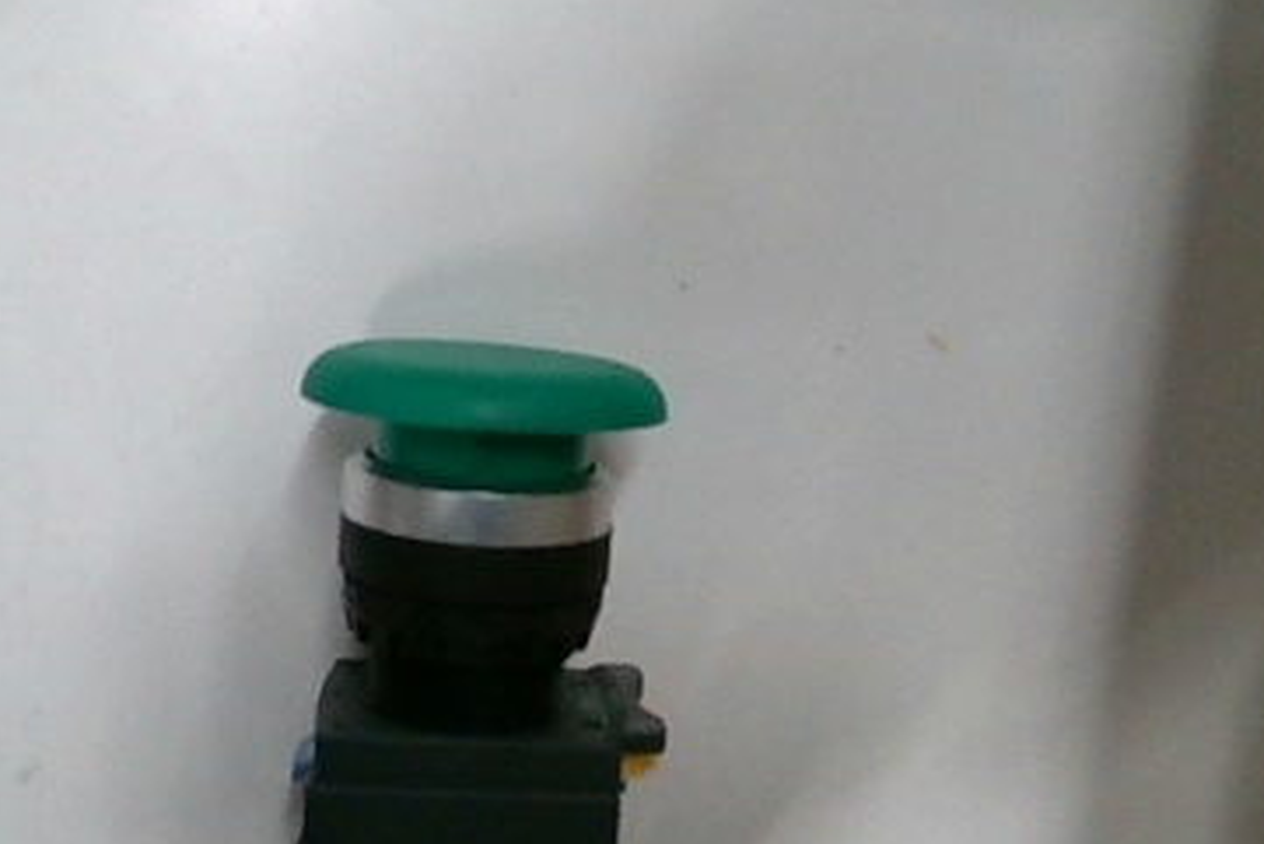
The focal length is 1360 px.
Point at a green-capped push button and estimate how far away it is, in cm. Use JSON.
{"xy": [474, 414], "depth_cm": 12.5}
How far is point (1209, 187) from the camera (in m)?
0.17
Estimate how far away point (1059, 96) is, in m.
0.17
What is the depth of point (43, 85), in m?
0.15
